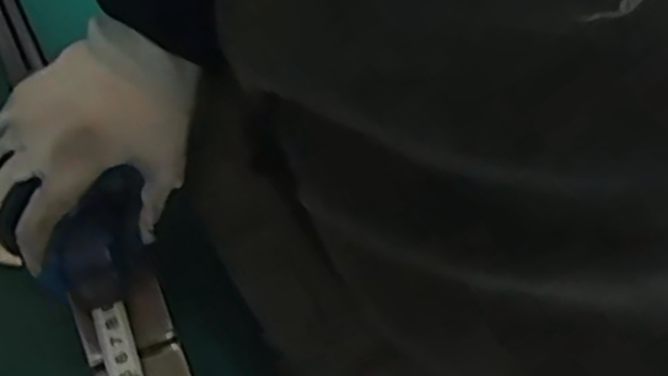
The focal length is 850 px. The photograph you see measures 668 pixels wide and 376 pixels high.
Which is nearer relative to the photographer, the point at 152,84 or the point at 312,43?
the point at 312,43

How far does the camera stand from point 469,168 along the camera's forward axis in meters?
0.219

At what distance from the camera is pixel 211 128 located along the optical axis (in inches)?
16.11

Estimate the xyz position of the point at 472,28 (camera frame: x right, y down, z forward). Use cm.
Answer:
(2.9, -3.3, 18.5)

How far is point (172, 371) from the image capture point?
0.445 meters

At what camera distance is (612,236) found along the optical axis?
0.200m

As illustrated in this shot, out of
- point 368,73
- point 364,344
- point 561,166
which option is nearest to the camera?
point 561,166

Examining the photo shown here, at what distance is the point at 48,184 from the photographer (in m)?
0.374

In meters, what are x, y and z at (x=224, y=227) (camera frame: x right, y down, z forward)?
(-0.053, 0.019, 0.410)

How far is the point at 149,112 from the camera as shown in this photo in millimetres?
393

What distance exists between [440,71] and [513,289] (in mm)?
75

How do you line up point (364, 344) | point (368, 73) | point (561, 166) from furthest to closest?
point (364, 344), point (368, 73), point (561, 166)

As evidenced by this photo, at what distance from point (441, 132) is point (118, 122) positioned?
21.3 centimetres

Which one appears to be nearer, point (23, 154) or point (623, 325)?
point (623, 325)

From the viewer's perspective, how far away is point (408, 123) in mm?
226

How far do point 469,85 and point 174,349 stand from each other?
299 millimetres

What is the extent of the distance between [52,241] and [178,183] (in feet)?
0.235

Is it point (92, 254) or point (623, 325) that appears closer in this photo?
point (623, 325)

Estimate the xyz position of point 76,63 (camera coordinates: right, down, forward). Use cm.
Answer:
(-12.6, -6.1, 40.4)

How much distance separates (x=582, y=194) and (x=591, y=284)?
0.033 metres

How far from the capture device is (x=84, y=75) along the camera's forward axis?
1.301 ft

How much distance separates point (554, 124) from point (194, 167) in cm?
26.1

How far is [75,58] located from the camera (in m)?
0.406
